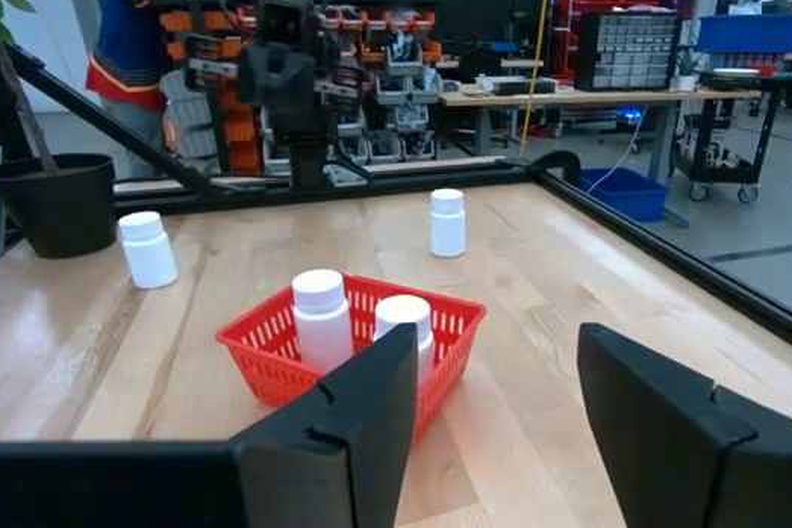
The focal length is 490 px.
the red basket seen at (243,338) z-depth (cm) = 33.1
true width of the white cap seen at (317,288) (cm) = 3.3
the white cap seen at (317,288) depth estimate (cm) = 33.9
